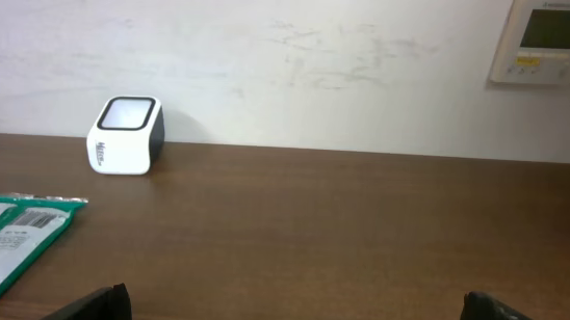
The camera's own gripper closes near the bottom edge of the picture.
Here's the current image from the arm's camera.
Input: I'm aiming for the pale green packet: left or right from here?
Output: left
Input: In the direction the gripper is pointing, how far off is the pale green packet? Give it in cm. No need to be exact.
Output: 24 centimeters
